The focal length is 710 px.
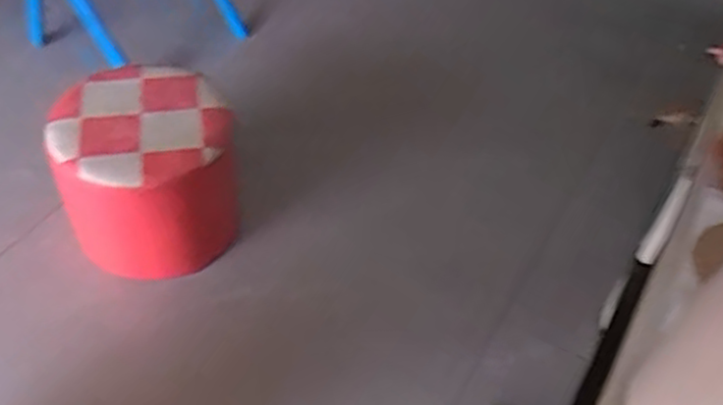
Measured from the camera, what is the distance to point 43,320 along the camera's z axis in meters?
1.135

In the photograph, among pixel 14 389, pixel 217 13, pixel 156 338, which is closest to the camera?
pixel 14 389

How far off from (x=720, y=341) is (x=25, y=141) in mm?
1469

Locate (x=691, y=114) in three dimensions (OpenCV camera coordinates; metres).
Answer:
(0.657, -0.176, 1.426)

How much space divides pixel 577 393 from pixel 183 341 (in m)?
0.637

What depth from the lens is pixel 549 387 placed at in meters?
1.107

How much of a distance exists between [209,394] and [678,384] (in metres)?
0.764

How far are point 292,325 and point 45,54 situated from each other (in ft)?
2.811

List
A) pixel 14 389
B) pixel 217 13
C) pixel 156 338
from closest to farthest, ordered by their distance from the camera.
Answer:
pixel 14 389
pixel 156 338
pixel 217 13

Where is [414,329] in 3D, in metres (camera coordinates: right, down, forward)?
(0.088, 0.211, 1.190)

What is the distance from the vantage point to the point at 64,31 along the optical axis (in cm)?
155.0

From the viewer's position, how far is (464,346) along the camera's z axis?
115.7cm

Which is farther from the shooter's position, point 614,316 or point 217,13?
point 217,13

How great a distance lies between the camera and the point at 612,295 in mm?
1172

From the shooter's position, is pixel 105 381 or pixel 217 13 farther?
pixel 217 13

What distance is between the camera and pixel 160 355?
3.817ft

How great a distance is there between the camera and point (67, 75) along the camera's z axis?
1559 mm

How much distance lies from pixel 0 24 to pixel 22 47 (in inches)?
2.76

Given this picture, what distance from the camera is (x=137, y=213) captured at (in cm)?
113.0

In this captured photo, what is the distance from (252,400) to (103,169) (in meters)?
0.426

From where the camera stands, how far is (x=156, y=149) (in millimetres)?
1093

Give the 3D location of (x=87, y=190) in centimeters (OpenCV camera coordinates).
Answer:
(-42.0, -1.8, 109.8)

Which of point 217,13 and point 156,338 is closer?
point 156,338
